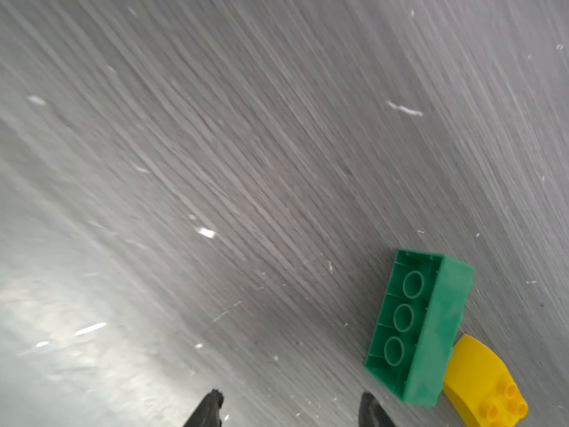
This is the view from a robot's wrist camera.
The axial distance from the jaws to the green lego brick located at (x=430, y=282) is 4.8 cm.
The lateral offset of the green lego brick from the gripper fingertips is 6.3 cm right.
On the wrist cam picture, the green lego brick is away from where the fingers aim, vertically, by 1.6 cm up.
